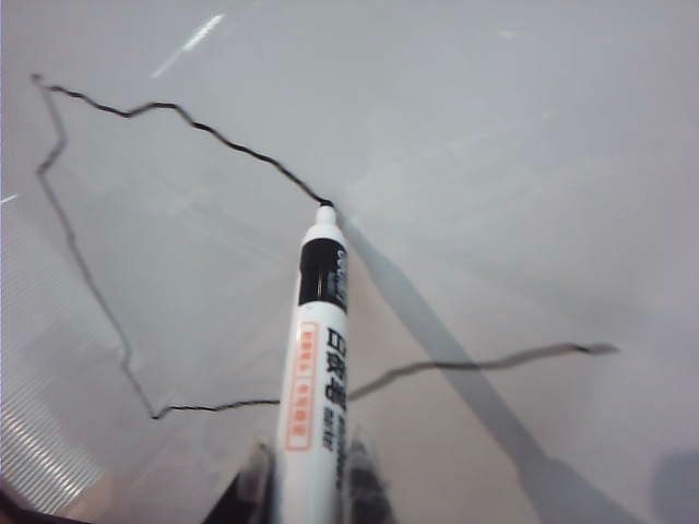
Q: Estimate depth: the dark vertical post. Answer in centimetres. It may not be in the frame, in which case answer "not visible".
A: not visible
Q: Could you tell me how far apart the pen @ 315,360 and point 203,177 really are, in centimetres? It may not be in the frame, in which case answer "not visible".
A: 12.4
